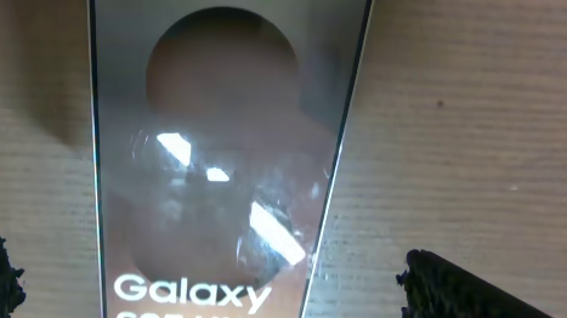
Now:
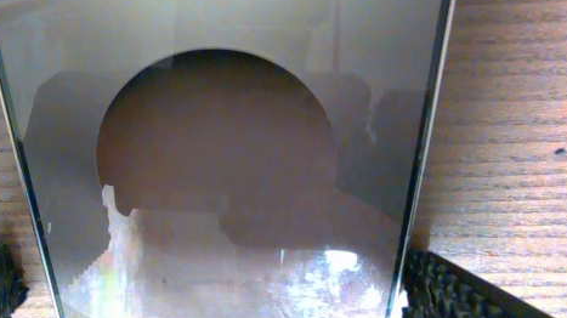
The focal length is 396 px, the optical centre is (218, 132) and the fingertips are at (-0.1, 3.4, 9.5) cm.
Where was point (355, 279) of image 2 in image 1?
[304, 178]
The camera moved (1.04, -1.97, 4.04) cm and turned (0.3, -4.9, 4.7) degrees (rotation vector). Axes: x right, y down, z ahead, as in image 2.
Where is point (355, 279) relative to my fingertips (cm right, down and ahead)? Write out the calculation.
Match in image 1: (304, 178)
Lens distortion: small
With the camera's turn undone = (304, 178) rotated by (-0.3, 4.9, -4.7) degrees = (344, 172)
Shift in y = 172 - 279 = -107 px
Pixels from centre = 172 - 132 = 40 px
Depth = (focal length * move down - pixels from centre * move ahead) / shift = (396 * (-1.97) - 40 * 4.04) / (-107) = (-780.12 - 161.6) / (-107) = -941.72 / (-107) = 8.8 cm
Right of the camera = (x - centre x) * depth / focal length = (355 - 218) * 8.8 / 396 = 3.0 cm
Down from the camera = (y - centre y) * depth / focal length = (279 - 132) * 8.8 / 396 = 3.3 cm
From the fingertips = (right, down, depth) - fingertips = (3.0, 3.3, 8.8) - (-0.1, 3.4, 9.5) = (3.1, -0.1, -0.7) cm
Between the fingers? maybe
